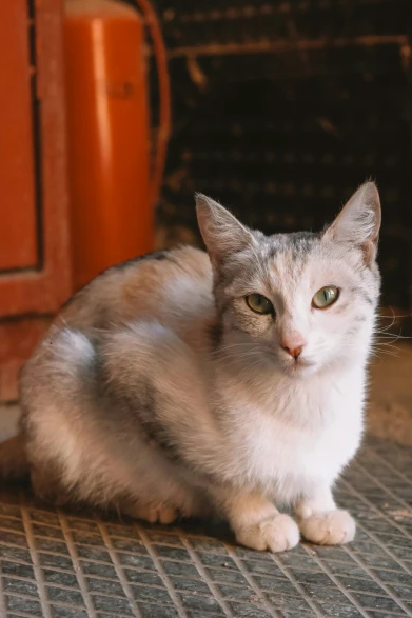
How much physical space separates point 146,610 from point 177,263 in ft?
2.18

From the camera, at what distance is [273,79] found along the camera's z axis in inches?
131

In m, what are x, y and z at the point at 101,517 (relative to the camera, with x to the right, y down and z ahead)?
(-0.18, 0.36, 1.81)

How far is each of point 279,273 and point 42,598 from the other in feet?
1.90

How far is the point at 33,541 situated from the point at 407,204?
178 cm

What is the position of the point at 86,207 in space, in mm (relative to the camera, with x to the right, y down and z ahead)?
(-358, -304, 3114)

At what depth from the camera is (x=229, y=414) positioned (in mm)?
1583

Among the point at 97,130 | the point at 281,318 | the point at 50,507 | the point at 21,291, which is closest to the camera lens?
the point at 281,318

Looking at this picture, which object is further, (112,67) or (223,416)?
(112,67)

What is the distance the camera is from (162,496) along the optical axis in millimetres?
1739

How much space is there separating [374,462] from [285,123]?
1.52 m

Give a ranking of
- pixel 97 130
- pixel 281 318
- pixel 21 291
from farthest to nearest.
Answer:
pixel 97 130
pixel 21 291
pixel 281 318

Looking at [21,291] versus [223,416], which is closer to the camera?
[223,416]

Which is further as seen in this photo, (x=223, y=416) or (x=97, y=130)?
(x=97, y=130)

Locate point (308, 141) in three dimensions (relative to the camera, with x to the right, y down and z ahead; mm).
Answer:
(324, -531, 3273)

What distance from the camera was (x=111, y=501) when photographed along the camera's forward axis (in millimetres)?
1812

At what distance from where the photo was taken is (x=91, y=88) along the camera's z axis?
10.1 feet

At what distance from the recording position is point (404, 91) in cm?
301

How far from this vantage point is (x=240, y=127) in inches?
136

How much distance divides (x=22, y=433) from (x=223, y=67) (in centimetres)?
198

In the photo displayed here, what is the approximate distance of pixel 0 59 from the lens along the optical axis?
242cm

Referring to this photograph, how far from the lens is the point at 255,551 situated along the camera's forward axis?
1646mm

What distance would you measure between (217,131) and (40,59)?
1137 mm
